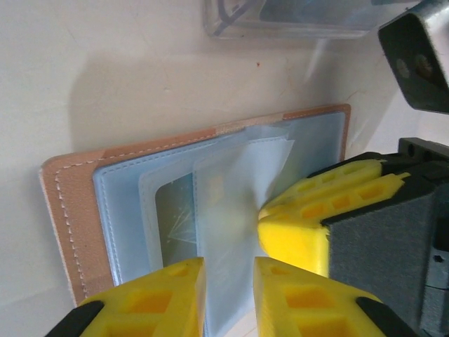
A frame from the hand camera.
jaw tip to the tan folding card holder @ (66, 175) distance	60 millimeters
